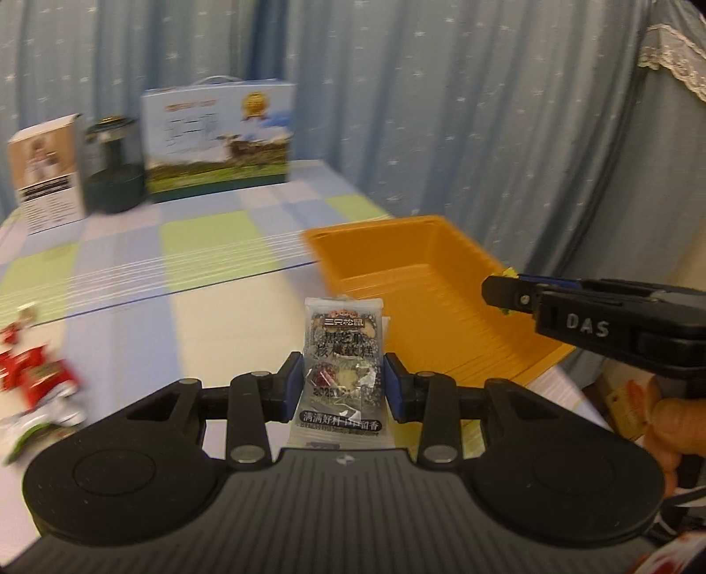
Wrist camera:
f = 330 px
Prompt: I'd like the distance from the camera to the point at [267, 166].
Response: ~60 centimeters

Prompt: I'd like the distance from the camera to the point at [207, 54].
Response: ~54 centimeters

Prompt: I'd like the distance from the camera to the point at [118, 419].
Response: ~6 centimeters

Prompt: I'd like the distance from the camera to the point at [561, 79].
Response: ~72 centimeters

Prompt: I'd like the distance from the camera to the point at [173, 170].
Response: ~51 centimeters

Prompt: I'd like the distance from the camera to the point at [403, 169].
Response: ~88 centimeters

